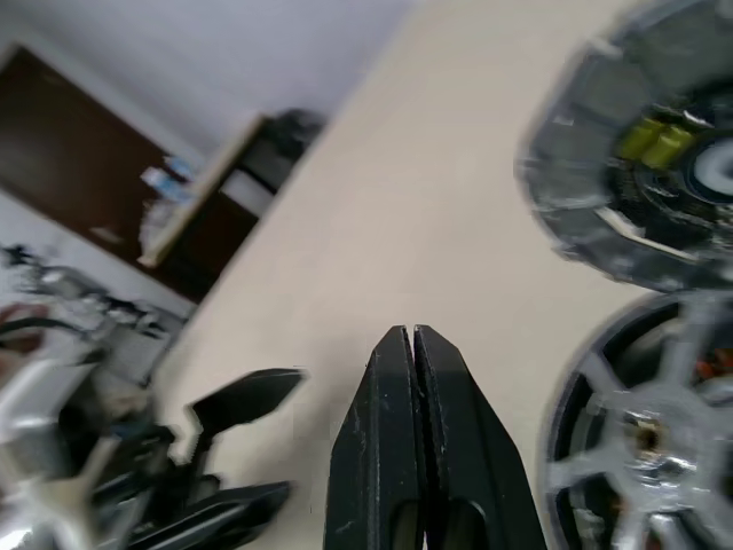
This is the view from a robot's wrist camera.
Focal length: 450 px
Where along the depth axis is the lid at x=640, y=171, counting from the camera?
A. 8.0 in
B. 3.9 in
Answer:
B.
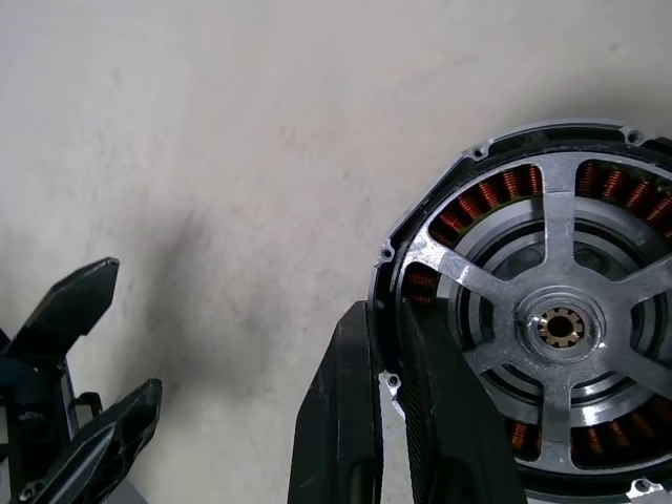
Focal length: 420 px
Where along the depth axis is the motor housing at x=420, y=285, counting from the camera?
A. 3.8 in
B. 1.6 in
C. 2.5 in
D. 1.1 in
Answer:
A.
